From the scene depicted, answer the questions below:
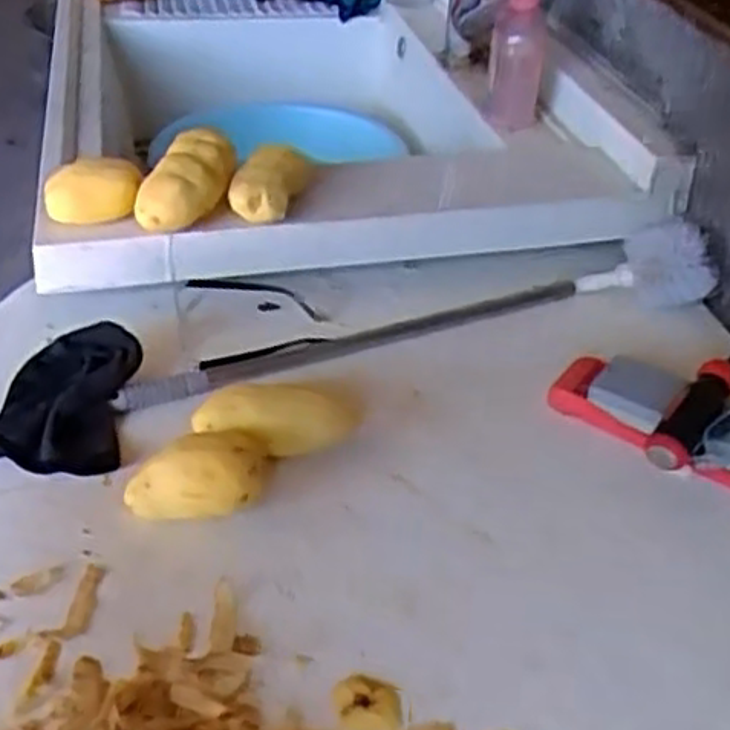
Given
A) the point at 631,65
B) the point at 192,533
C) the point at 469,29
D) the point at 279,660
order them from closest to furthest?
the point at 279,660 → the point at 192,533 → the point at 631,65 → the point at 469,29

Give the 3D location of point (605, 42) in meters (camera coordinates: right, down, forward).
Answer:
(0.258, -0.351, 1.067)

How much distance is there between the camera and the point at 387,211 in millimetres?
895

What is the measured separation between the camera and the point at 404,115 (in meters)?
1.413

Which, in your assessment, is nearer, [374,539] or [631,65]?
[374,539]

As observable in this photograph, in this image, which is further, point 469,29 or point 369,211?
point 469,29

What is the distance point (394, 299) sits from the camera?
3.192ft

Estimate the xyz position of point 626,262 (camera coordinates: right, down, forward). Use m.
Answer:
(0.242, -0.097, 0.932)

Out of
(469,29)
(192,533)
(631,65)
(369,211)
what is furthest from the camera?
(469,29)

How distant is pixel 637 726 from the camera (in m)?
0.599

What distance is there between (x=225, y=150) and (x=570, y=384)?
0.368 metres

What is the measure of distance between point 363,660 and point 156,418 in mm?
277

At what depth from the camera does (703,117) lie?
0.955 meters

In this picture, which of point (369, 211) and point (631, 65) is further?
point (631, 65)

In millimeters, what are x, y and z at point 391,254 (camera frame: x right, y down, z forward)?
(24, -106, 931)

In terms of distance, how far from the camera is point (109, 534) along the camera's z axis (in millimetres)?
689

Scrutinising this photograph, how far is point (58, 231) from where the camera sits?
0.847m

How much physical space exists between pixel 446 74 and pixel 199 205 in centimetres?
56.8

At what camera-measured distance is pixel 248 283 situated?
0.906 m

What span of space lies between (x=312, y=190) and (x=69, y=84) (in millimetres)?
472

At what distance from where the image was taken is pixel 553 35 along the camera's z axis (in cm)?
114.6

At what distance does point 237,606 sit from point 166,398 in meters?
0.221

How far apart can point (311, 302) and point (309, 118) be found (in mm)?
513
